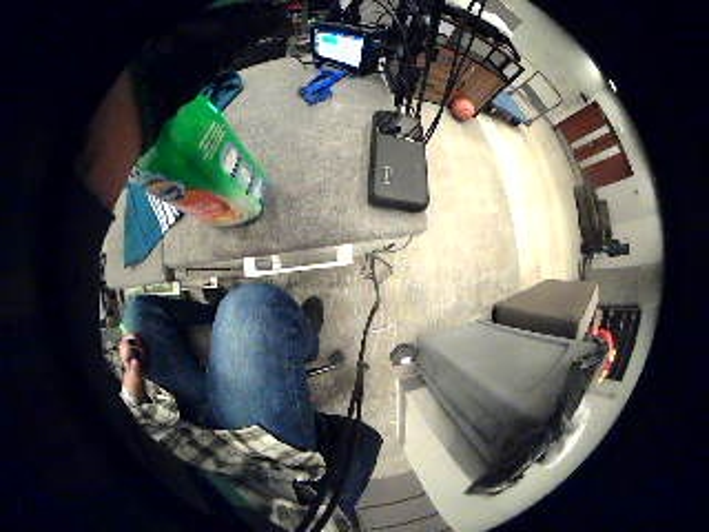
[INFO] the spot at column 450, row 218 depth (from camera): 83.3cm
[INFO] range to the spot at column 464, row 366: 42.8cm
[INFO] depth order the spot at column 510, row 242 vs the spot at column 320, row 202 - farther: the spot at column 510, row 242
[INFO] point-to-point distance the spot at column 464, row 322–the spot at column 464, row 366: 42.6cm
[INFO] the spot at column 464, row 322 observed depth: 78.7cm
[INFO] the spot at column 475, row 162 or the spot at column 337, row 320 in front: the spot at column 337, row 320
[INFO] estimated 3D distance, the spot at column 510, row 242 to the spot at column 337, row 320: 114.1cm
